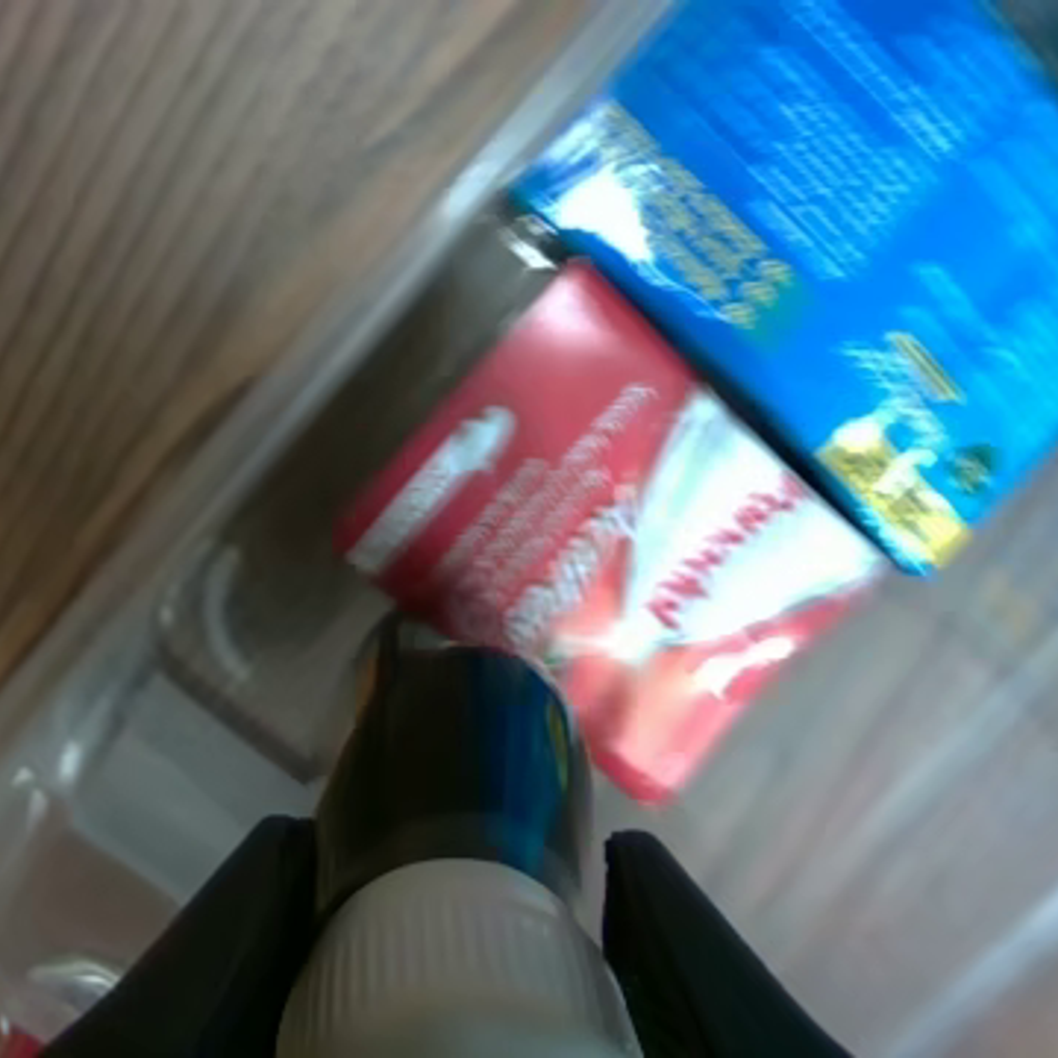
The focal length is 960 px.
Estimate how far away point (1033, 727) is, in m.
0.24
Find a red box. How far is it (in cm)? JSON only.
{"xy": [589, 527], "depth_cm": 18.2}
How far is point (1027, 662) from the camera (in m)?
0.24
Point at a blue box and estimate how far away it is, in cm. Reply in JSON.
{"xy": [833, 180], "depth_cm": 16.9}
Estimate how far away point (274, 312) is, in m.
0.20
